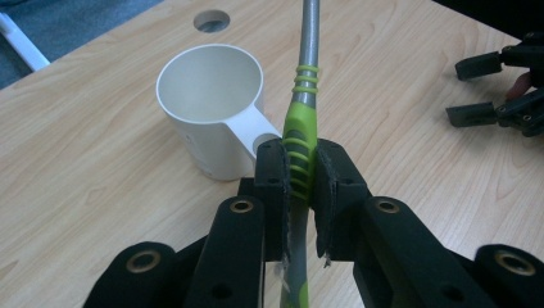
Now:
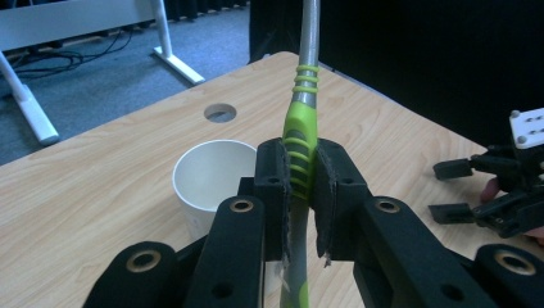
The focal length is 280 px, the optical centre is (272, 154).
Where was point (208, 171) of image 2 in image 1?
[199, 83]
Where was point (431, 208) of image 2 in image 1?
[449, 111]
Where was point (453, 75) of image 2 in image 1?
out of view
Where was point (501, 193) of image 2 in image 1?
[531, 89]
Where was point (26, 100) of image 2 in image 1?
[11, 32]
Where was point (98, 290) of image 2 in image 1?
on the gripper
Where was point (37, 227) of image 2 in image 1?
[38, 156]
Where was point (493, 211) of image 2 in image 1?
[521, 107]
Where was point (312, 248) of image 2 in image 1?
hidden
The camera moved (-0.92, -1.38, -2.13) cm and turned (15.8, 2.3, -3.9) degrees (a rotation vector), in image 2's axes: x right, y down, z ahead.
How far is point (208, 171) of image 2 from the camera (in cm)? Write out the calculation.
Same point in image 1: (199, 83)
Lens distortion: small
Without the rotation = (199, 83) rotated by (-15.8, -2.3, 3.9) degrees = (192, 156)
Parallax in x = 192 - 208 = -16 px
Pixels from centre = 192 - 272 = -80 px
Depth = (focal length * move right - pixels from centre * move ahead) / parallax = (280 * (-0.92) - (-80) * (-2.13)) / (-16) = (-257.6 - 170.4) / (-16) = -428 / (-16) = 26.8 cm
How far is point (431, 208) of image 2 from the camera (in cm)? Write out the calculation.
Same point in image 1: (449, 111)
Lens distortion: small
Without the rotation = (449, 111) rotated by (-15.8, -2.3, 3.9) degrees = (434, 200)
Parallax in y = 200 - 208 = -8 px, too small to triangulate
Estimated depth ≈ 31.2 cm
